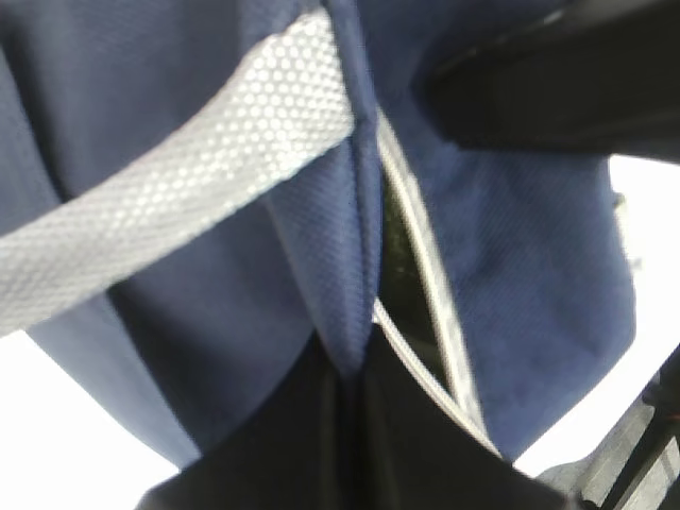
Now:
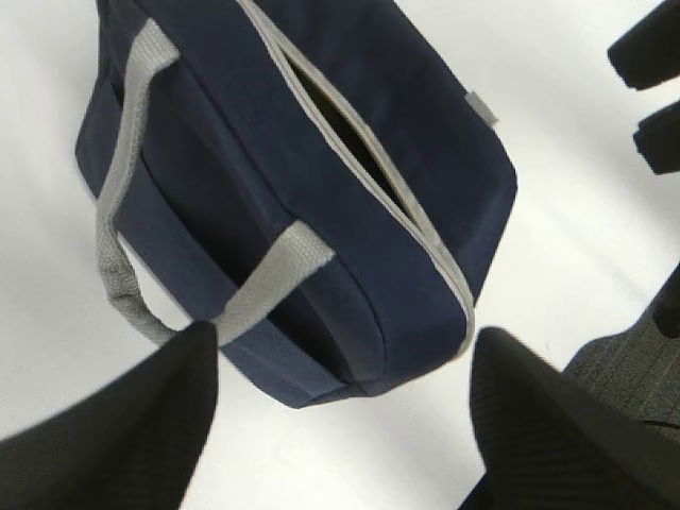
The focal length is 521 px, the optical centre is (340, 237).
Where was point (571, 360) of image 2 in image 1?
hidden
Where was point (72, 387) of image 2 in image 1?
out of view
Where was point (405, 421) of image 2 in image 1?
out of view
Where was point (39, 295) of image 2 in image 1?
out of view
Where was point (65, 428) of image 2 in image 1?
on the gripper
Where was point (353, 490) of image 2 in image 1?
out of view
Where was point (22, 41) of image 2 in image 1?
out of view
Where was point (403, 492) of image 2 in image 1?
out of view
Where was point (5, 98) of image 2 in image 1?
out of view
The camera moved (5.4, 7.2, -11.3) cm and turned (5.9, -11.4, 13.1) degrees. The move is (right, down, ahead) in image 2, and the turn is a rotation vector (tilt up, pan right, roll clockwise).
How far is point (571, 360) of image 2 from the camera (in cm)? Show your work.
Same point in image 1: hidden, so can't triangulate
Depth ≈ 44.6 cm
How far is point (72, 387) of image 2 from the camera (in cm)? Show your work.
Same point in image 1: out of view, so can't triangulate
Depth ≈ 36.3 cm
